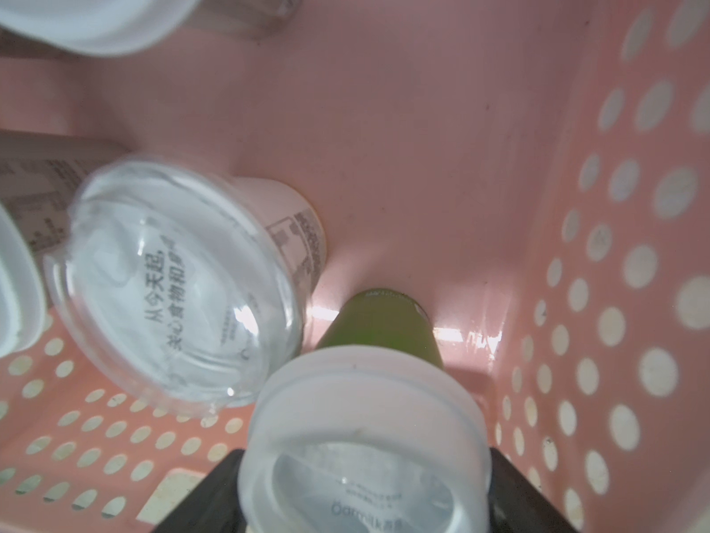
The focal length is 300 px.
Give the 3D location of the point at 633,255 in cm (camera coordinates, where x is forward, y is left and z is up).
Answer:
(7.0, -6.8, 0.3)

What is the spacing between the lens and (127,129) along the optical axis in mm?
135

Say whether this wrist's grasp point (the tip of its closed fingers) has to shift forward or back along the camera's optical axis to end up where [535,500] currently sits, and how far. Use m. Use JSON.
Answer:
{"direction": "back", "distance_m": 0.028}

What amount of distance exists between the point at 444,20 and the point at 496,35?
0.017 metres

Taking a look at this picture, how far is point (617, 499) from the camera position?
6.5 centimetres

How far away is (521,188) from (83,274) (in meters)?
0.142

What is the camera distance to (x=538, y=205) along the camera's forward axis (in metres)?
0.109

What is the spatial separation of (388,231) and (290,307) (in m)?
0.059

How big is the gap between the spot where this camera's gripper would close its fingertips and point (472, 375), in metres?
0.077

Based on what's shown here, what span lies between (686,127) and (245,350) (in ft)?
0.379

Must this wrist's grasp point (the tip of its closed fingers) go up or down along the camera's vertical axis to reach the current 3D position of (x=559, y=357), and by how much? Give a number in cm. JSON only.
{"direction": "up", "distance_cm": 2.7}

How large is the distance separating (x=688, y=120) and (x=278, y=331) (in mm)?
104

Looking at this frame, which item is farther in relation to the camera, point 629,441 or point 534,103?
point 534,103

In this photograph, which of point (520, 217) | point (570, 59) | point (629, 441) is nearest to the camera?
point (629, 441)

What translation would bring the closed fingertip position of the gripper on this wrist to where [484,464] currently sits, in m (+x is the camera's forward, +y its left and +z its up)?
(-0.025, -0.027, 0.011)

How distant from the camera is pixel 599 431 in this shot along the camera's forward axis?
2.87 inches

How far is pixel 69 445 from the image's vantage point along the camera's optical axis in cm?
14.7

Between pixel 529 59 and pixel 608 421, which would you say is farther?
pixel 529 59

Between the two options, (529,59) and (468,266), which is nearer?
(529,59)

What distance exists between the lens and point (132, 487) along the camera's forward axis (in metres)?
0.132

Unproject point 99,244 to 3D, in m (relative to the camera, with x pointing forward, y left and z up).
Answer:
(0.082, 0.068, 0.005)

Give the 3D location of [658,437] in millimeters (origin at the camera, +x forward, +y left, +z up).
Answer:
(58, -63, -33)

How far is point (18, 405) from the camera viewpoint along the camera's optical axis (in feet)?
0.478

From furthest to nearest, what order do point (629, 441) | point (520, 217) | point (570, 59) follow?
point (520, 217)
point (570, 59)
point (629, 441)

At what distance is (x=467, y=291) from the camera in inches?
5.06

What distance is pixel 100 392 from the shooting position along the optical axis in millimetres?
172

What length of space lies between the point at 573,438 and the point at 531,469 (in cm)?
2.9
